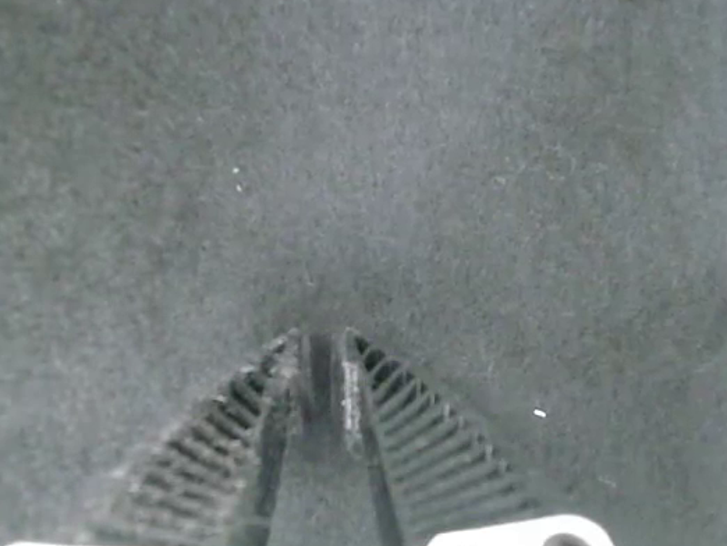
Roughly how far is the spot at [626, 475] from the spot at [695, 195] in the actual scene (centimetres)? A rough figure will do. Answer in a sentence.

I get 6 centimeters.

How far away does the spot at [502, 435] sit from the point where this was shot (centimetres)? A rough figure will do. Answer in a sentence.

It's roughly 14 centimeters from the lens.

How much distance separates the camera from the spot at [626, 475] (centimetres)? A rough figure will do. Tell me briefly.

Depth: 14 centimeters.

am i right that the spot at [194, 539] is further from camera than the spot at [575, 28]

no

